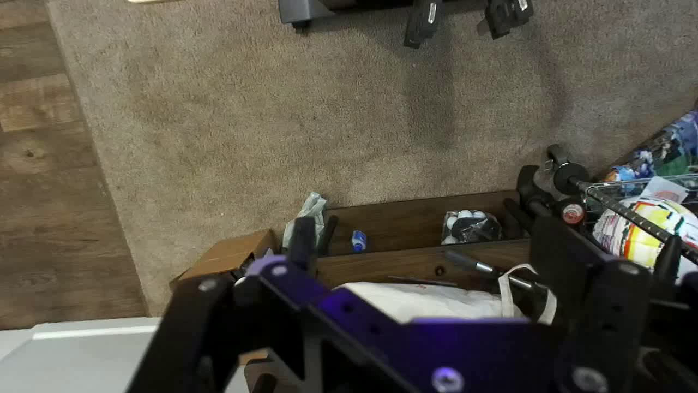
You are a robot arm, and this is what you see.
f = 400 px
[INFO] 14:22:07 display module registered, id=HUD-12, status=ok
Need the camera-distance difference: the point at (6, 210) minus the point at (210, 371). [m] No need to be exact.
about 1.4 m

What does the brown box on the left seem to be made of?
Cardboard

I want to know how far the point at (672, 350) is from the camera. [m] No need to be exact.
about 0.1 m

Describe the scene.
The camera looks down on a beige carpet beside a wood-look floor, with dark gripper parts in the foreground. Behind them is a dark wooden surface cluttered with small items, bags and a cardboard box. A wire basket and colourful printed items sit at the right.

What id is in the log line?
The id in the log line is HUD-12.

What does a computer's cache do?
It keeps frequently used data close at hand so it can be accessed faster.

If I'm looking through this camera, how far away is the white bag @ (425, 302)? [m] No need to be exact.
about 0.8 m

Please determine whether the point at (124, 150) is closer to the camera than the point at (559, 71). True or false?
false

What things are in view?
Carpet, cardboard box, bags, wire basket, robot parts

